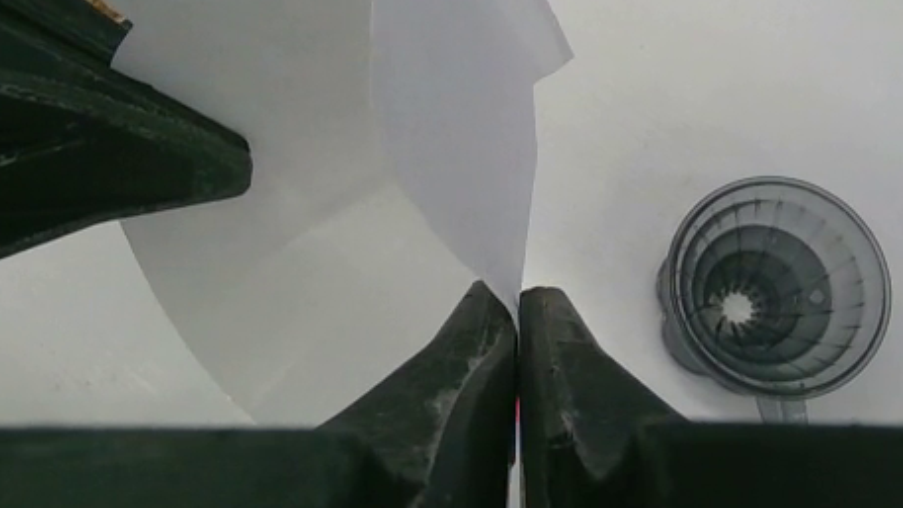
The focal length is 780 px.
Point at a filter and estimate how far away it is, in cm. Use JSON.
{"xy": [775, 283], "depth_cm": 42.2}
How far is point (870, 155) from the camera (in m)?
0.46
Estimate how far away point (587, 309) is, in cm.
44.1
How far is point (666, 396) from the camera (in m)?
0.43
